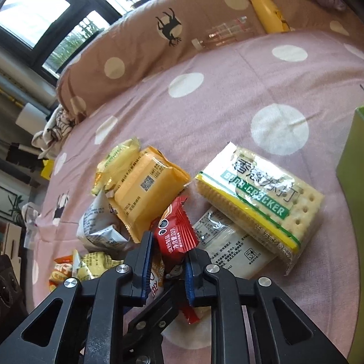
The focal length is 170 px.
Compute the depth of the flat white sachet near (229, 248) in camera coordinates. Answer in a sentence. The picture puts the flat white sachet near (229, 248) at a depth of 0.121 metres.
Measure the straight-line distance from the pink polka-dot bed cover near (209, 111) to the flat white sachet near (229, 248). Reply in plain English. Straight-line distance, the pink polka-dot bed cover near (209, 111) to the flat white sachet near (229, 248): 0.170 metres.
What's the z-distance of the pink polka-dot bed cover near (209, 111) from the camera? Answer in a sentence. From the viewpoint of this photo, the pink polka-dot bed cover near (209, 111) is 0.214 metres away.
